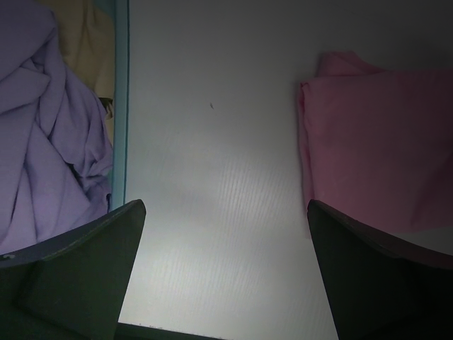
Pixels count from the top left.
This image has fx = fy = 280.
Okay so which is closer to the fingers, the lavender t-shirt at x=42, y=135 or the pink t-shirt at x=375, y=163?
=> My pick is the lavender t-shirt.
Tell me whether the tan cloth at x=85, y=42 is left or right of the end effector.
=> Left, judging by the image.
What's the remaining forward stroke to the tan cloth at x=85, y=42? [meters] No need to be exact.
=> I'd say 0.19m.
